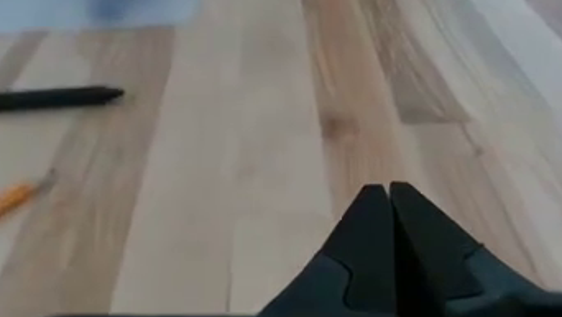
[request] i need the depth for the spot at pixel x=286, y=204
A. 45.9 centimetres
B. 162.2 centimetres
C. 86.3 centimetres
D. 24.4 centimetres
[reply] D
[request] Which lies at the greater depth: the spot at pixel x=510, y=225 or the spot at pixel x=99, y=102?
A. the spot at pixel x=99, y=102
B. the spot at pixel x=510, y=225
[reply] A
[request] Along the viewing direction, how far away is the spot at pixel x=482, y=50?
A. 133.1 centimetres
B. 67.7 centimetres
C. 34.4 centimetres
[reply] C
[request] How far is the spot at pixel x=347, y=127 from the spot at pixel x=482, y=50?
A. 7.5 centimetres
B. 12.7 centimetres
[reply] B
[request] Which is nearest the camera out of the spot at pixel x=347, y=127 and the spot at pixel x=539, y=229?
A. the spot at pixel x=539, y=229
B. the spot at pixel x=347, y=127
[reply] A
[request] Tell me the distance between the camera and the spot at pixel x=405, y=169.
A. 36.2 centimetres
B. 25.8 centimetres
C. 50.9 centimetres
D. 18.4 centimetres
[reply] B
